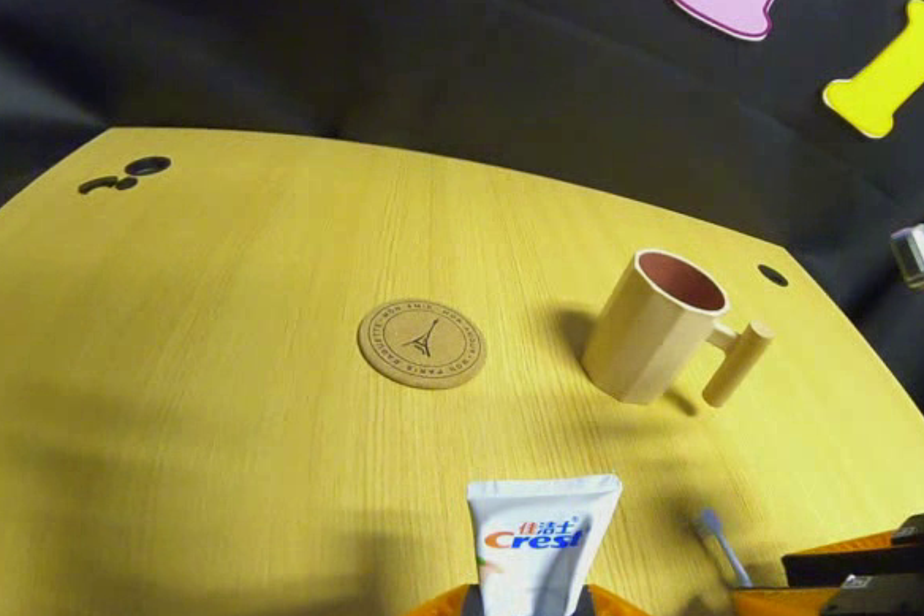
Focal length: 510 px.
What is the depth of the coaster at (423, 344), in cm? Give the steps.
True span ≈ 9.3 cm
Edges: (358, 345), (486, 345)
Span in pixels = 486 - 358 = 128 px
Depth = focal length * true span / span in pixels = 510 * 9.3 / 128 = 37.1 cm
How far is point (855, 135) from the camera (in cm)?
58.5
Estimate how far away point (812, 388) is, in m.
0.502
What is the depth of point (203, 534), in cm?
20.0
